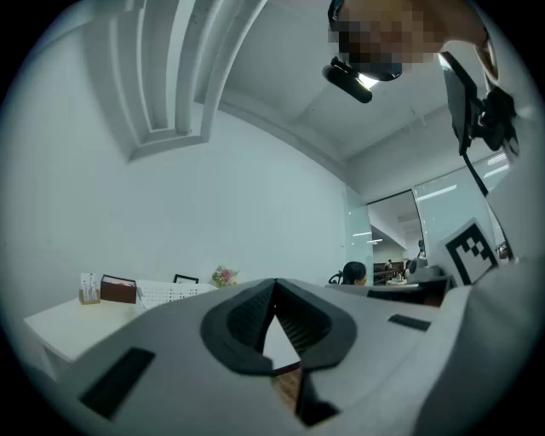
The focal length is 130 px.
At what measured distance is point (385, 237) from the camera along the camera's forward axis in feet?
12.349

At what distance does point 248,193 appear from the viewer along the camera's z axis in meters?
1.040

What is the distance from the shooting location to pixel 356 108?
5.253 ft

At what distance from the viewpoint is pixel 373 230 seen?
11.306ft

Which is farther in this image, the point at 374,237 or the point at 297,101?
the point at 374,237

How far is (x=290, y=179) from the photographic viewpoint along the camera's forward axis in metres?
1.365

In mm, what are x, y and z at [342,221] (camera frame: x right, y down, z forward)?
(1017, 75, 1752)

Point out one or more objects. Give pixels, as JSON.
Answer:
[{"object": "basket", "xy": [166, 293]}]

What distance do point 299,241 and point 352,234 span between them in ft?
3.916

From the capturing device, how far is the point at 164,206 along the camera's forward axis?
26.99 inches

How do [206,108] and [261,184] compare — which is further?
[261,184]

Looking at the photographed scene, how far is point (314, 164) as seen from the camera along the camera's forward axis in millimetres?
1738

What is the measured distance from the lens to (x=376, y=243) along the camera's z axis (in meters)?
4.101

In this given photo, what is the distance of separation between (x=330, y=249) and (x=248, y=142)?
1.509 metres

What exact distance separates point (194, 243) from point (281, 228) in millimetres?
700

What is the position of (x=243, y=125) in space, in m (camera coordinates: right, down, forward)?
(-0.326, -0.985, 1.197)

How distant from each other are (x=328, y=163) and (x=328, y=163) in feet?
0.087

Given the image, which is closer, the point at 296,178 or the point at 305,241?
the point at 305,241
